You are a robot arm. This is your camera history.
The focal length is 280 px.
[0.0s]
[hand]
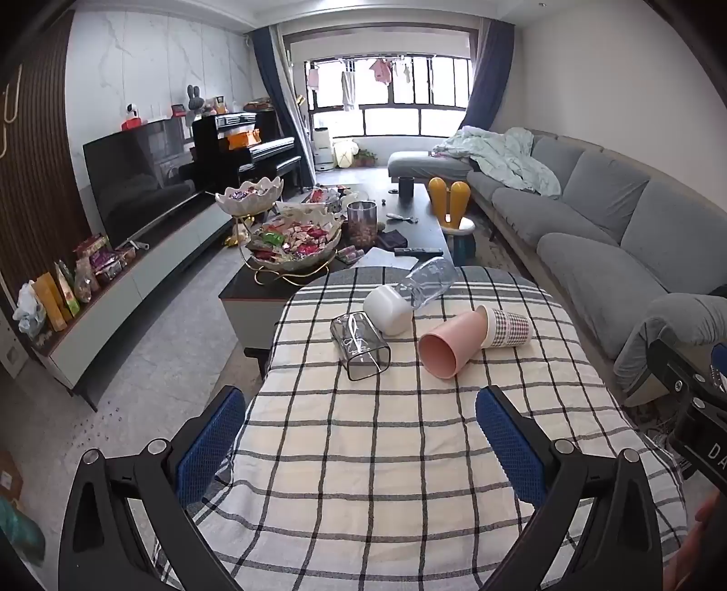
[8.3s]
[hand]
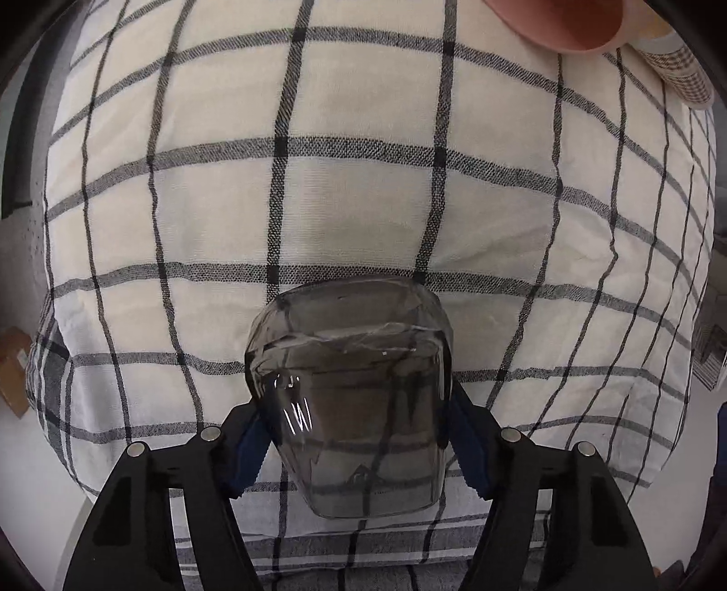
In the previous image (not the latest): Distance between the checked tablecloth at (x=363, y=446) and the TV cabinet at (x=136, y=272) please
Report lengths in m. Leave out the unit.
1.461
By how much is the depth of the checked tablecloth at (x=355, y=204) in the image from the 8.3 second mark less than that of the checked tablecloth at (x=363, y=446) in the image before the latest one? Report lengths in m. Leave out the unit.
0.226
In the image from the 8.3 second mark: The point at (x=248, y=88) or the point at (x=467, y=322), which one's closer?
point at (x=248, y=88)
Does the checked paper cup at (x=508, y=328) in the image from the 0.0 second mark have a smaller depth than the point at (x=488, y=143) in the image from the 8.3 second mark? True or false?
False
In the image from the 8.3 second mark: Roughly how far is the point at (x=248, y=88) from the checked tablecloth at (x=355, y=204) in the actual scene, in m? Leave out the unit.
0.059
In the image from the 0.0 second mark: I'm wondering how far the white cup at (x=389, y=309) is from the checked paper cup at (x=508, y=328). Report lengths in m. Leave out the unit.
0.192
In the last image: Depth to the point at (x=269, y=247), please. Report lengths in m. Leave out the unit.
0.094
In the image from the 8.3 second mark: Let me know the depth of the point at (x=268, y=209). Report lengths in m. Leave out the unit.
0.088
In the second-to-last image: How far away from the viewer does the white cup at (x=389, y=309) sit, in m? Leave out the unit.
0.436
